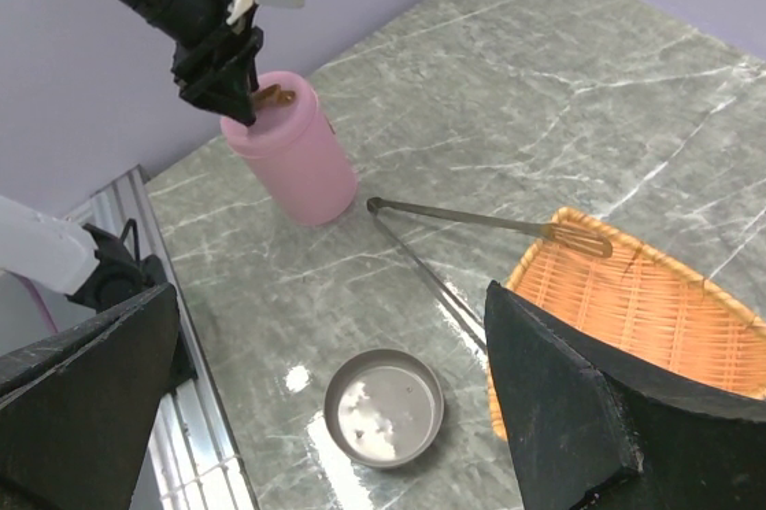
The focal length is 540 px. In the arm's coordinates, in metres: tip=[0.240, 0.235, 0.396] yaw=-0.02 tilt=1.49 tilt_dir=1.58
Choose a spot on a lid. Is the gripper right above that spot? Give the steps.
Lid: pixel (384, 407)
Where the gripper would land: (497, 504)
Gap right in the image ≈ -0.093 m
Gap up in the image ≈ 0.087 m
Image right, in the arm's axes = (cos(yaw), sin(yaw)) = (cos(-0.02), sin(-0.02)) = (1.000, -0.020)
Image up, in the arm's axes = (-sin(yaw), cos(yaw)) = (0.020, 1.000)
Move = gap right × image right + gap up × image up = -0.093 × (1.000, -0.020) + 0.087 × (0.020, 1.000) = (-0.091, 0.089) m
Goal = tip + move = (0.240, 0.235) + (-0.091, 0.089) = (0.149, 0.324) m
Length of the move = √((-0.091)² + 0.089²) = 0.127 m
Lined up (within 0.02 m)? 0.127 ≥ 0.02, so no
